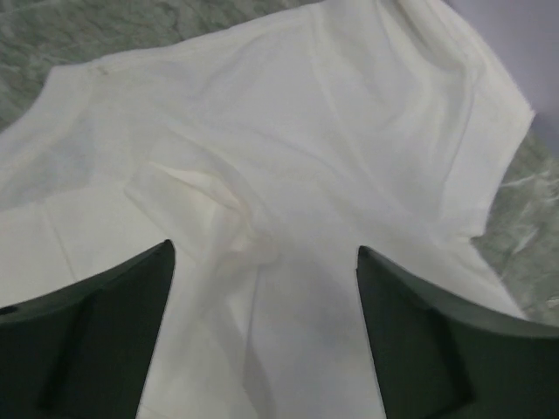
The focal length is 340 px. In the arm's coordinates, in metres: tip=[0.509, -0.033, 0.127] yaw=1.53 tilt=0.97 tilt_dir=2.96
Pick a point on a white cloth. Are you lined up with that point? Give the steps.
White cloth: pixel (286, 140)
Where the gripper would land, going straight down: (241, 245)
Offset right in the image ≈ 0.032 m
Offset up in the image ≈ 0.081 m
Image right, in the arm's axes = (cos(yaw), sin(yaw)) = (cos(1.53), sin(1.53)) = (0.041, 0.999)
Image up, in the arm's axes = (-sin(yaw), cos(yaw)) = (-0.999, 0.041)
Move = offset right × image right + offset up × image up = 0.032 × (0.041, 0.999) + 0.081 × (-0.999, 0.041) = (-0.080, 0.035) m
Target = tip + move = (0.509, -0.033) + (-0.080, 0.035) = (0.429, 0.002) m
Length of the move = √((-0.080)² + 0.035²) = 0.087 m
Lined up (within 0.02 m)? 0.087 ≥ 0.02, so no
